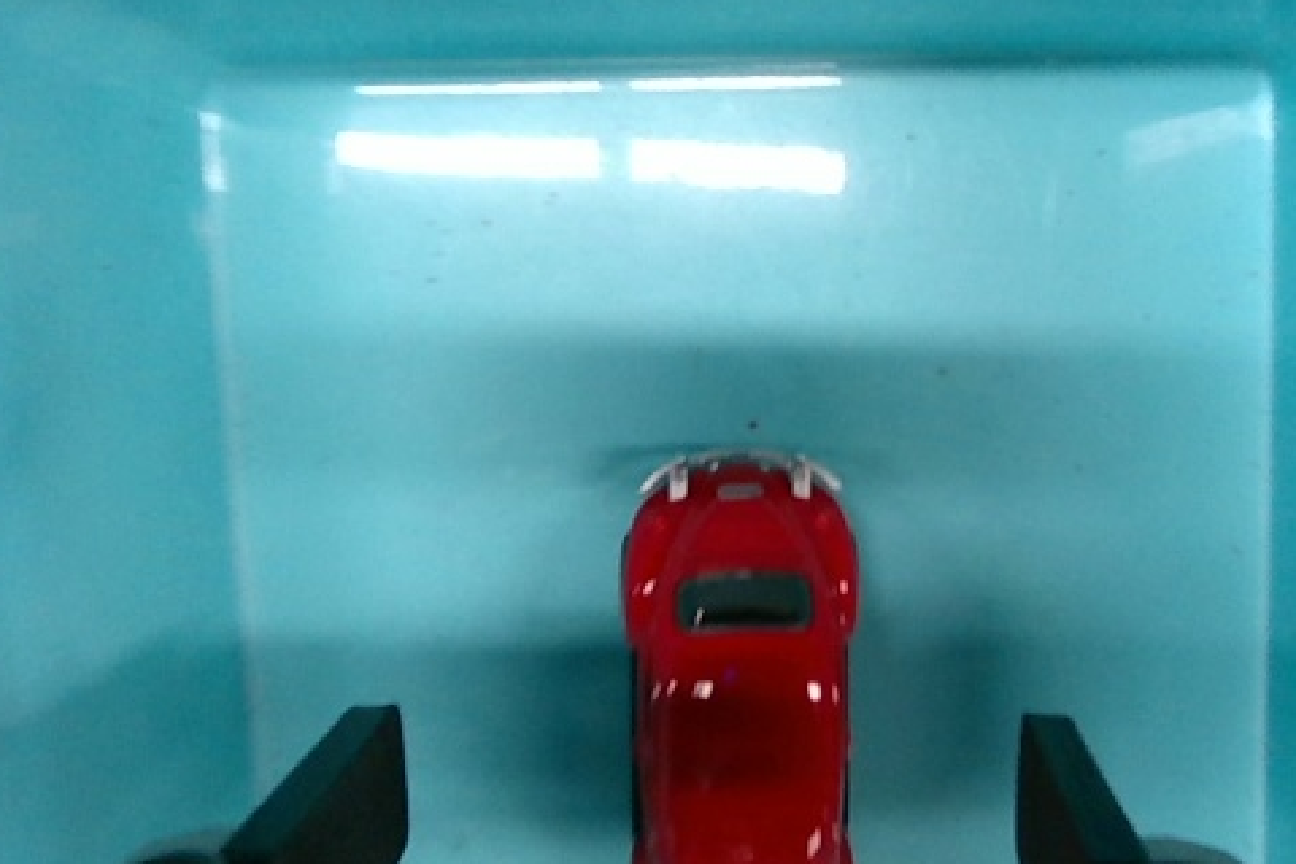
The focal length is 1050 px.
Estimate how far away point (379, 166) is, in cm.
20.8
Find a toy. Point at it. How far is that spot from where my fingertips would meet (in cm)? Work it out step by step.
Where the fingertips would meet: pixel (721, 741), depth ≈ 16.4 cm
Toy: pixel (738, 557), depth ≈ 19.4 cm
Ahead = object depth − fingertip depth = 19.4 − 16.4 = 3.0 cm
Right of the fingertips ≈ 0.1 cm
Down from the fingertips ≈ -2.3 cm
Distance = √(ahead² + right² + down²) = √(3.0² + 0.1² + (-2.3)²) = 3.8 cm
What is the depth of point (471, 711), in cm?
21.8
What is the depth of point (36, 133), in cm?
15.8
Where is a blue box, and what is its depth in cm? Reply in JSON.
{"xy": [1135, 168], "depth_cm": 22.1}
